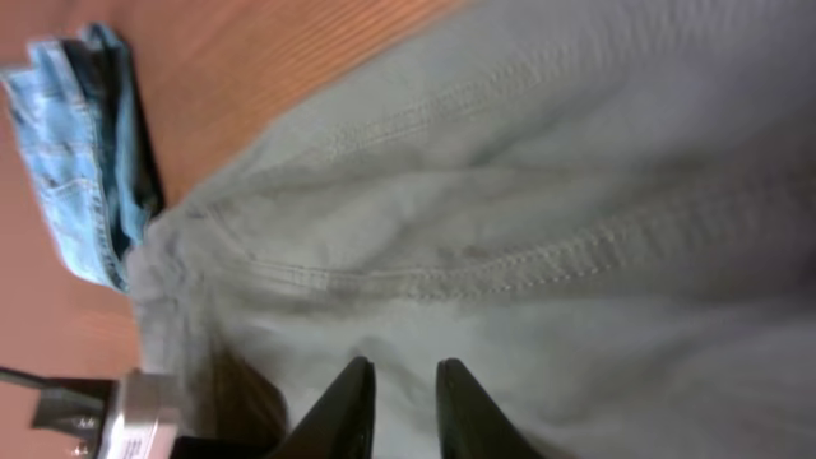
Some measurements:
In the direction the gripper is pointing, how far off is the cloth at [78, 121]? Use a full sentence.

The fingertips would draw even with the cloth at [78, 121] after a forward move of 0.291 meters.

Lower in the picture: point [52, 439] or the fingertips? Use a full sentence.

In the picture, point [52, 439] appears lower than the fingertips.

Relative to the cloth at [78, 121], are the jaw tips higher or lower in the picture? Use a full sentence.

The jaw tips are lower in the picture.

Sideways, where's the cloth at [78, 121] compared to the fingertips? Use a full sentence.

To line the gripper up with the cloth at [78, 121], it needs to move 0.288 meters to the left.

